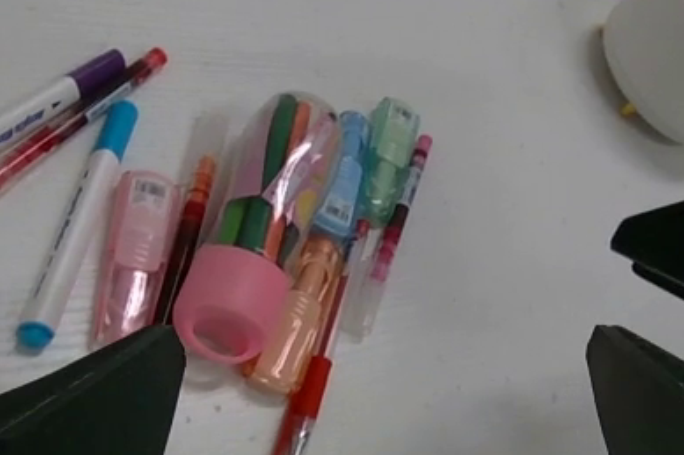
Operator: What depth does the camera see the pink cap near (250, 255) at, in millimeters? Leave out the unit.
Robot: 282
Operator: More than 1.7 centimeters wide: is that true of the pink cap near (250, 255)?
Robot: Yes.
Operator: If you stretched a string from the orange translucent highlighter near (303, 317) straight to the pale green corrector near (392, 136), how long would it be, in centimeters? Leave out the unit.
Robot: 13.0
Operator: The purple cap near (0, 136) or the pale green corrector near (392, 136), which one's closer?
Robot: purple cap
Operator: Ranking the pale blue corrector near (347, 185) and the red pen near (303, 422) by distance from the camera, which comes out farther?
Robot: pale blue corrector
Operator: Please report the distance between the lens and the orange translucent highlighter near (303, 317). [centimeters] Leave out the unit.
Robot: 31.8
